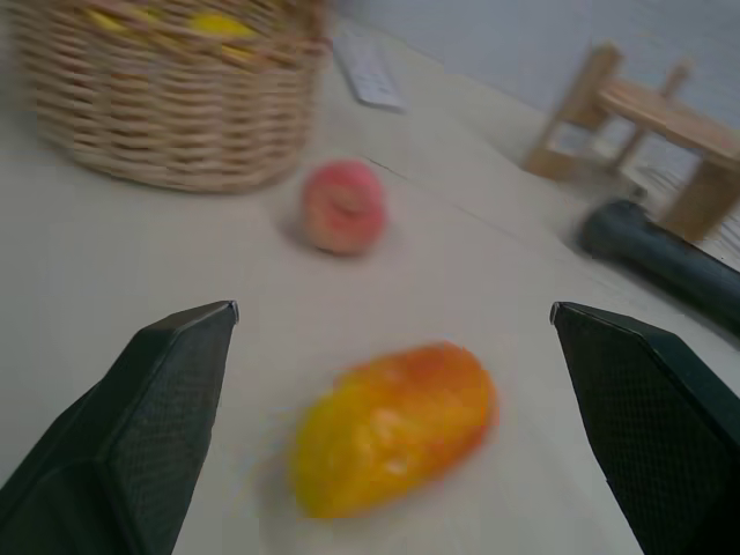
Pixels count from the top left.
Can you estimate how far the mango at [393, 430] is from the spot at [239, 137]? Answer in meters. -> 0.211 meters
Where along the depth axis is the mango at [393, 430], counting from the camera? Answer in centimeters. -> 17.9 centimeters
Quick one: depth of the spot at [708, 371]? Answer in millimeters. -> 65 millimeters
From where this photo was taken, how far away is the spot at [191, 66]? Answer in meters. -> 0.249 meters
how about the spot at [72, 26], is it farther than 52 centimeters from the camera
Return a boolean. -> False
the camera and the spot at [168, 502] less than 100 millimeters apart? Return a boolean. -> True
